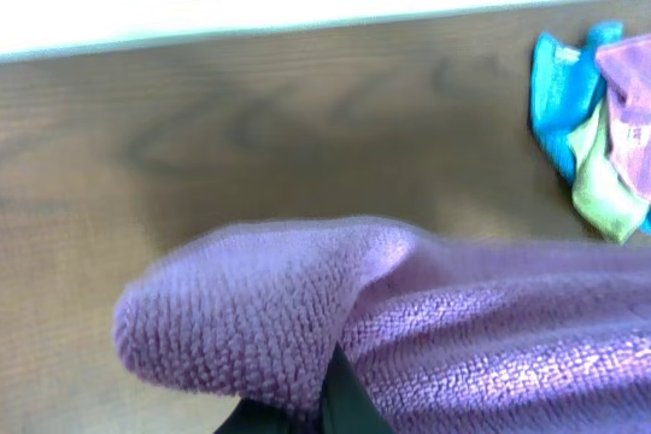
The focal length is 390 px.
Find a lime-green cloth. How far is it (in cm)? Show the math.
Location: (610, 206)
Endpoints: (578, 126), (626, 238)
Span in pixels = sqrt((626 - 578)^2 + (238 - 126)^2) = 122 px
Real span ≈ 13.9 cm
Distance from the camera = focal length * real span / span in pixels = 390 * 13.9 / 122 = 44.4 cm
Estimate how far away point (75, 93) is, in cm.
32.1
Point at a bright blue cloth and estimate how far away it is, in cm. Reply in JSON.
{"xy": [568, 82], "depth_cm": 47.9}
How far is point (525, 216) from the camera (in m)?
0.427
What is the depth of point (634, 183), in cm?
44.8
